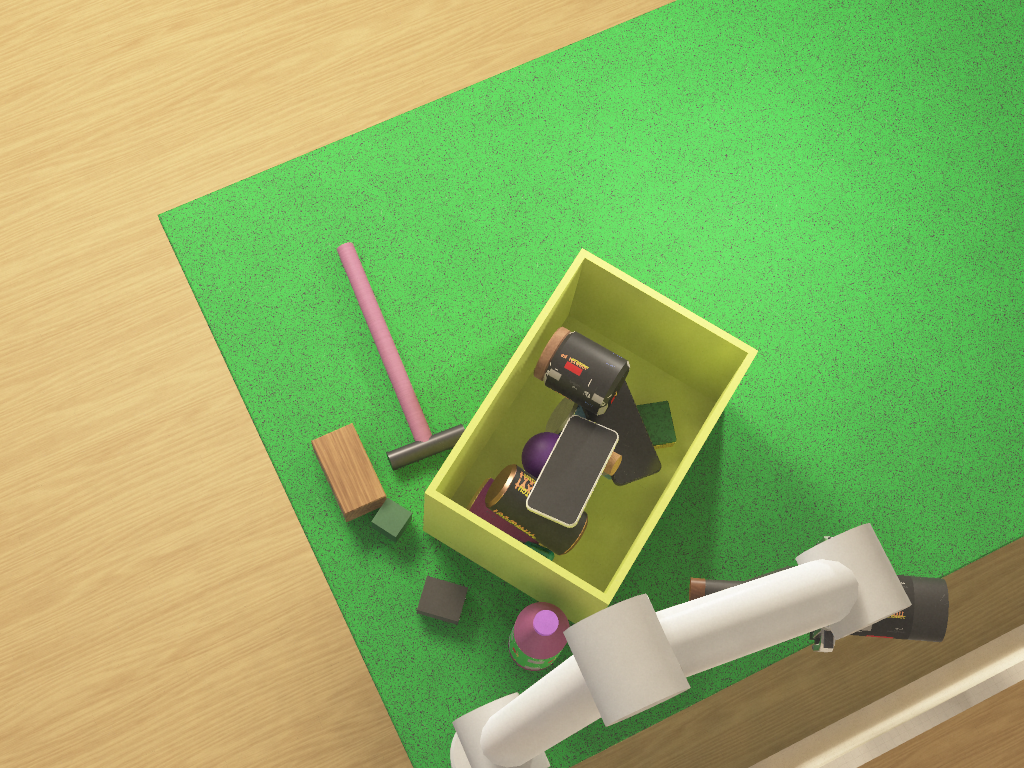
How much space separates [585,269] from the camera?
2060mm

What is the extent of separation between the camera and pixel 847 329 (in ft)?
7.408

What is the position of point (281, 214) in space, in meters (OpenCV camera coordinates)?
(-0.329, -0.242, 2.256)

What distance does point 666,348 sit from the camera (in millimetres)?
2141

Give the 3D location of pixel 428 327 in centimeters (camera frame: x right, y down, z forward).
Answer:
(-11.7, -7.9, 221.9)

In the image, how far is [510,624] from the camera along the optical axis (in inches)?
82.75

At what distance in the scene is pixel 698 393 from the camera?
2212mm

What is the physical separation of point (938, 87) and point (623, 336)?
65.0 centimetres

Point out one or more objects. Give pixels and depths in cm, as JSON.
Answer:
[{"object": "block", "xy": [349, 472], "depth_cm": 209.9}, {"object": "jar", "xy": [581, 370], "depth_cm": 198.6}]

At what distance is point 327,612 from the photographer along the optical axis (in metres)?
3.003

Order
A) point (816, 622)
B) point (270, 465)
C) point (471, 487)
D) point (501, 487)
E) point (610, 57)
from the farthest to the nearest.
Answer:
1. point (270, 465)
2. point (610, 57)
3. point (471, 487)
4. point (501, 487)
5. point (816, 622)

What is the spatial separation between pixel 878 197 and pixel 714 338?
0.464 metres

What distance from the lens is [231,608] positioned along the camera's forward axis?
299.3cm

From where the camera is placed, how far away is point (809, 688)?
9.898ft

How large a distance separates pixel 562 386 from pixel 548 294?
27.7 centimetres

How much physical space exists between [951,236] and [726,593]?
3.244 feet

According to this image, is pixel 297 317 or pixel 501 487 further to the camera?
pixel 297 317

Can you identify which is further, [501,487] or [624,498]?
[624,498]
